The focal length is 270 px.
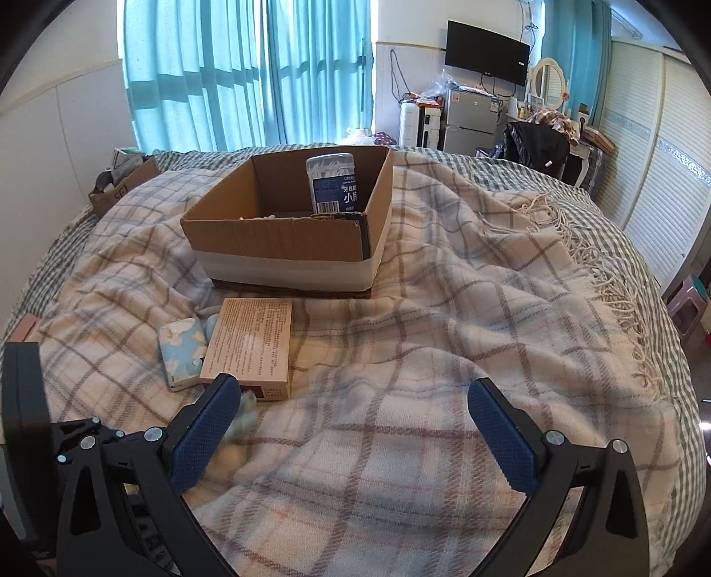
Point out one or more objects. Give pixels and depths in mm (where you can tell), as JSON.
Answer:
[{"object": "small cardboard box", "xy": [125, 182]}, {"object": "plaid blanket", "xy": [467, 311], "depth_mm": 230}, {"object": "clear canister", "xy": [333, 182]}, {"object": "tissue pack", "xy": [182, 351], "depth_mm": 229}, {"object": "tan box", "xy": [249, 346], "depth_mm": 219}]

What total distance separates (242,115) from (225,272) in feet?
6.223

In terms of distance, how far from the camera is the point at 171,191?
46.8 cm

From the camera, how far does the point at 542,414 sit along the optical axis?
115 mm

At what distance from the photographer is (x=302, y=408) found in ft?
0.620

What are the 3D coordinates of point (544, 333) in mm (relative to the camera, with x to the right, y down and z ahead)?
(138, 26, 165)

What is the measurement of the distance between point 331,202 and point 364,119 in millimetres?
2269

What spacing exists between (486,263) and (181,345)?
0.356m

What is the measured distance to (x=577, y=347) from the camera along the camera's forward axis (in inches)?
5.43

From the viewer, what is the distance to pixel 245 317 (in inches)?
9.63

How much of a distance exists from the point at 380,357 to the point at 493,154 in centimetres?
147.5

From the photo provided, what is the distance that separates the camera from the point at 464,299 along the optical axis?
9.25 inches

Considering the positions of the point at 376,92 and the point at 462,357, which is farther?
the point at 376,92

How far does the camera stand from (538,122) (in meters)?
1.012

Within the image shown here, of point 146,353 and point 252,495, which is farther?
point 146,353

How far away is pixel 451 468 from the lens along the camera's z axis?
112mm

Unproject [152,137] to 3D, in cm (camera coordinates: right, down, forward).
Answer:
(-91.7, -72.7, 81.9)
